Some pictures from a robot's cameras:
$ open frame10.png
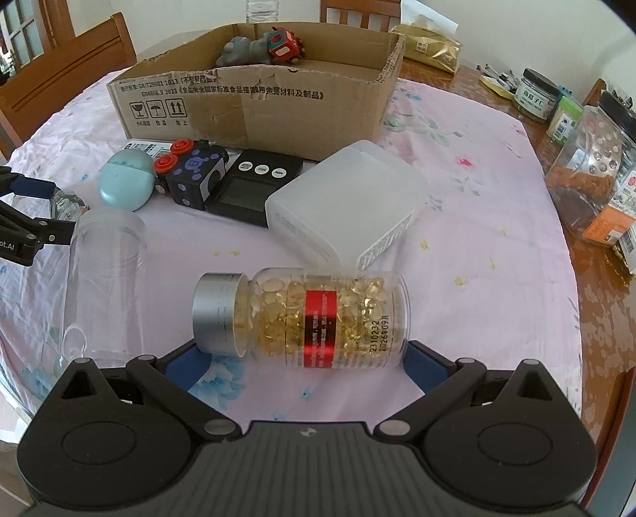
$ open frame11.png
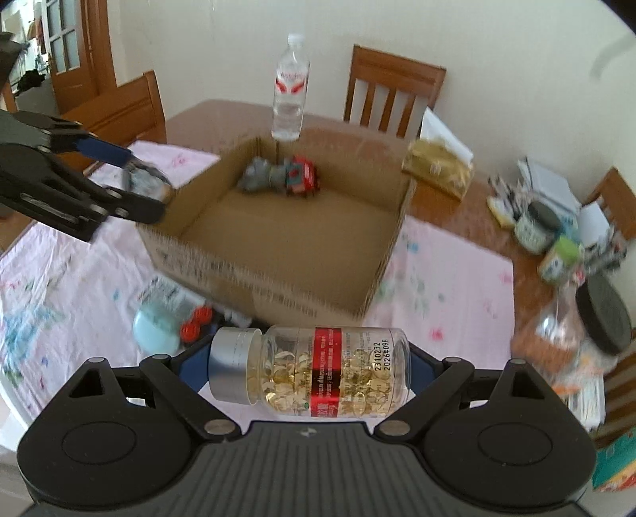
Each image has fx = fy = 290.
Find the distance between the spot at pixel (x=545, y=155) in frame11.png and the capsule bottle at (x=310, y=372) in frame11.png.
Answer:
1.441 metres
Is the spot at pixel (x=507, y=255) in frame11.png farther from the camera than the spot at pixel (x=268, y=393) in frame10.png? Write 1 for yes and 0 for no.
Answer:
1
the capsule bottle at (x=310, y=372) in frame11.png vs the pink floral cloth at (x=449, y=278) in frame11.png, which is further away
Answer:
the pink floral cloth
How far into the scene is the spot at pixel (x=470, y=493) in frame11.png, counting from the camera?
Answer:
0.033 metres
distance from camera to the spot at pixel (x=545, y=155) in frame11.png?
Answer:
0.921 metres
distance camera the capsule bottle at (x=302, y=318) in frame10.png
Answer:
0.115 metres
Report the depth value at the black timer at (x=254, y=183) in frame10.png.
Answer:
0.200 metres
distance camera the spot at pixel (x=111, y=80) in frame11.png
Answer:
1.315 metres
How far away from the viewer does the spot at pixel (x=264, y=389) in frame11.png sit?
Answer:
0.114 metres
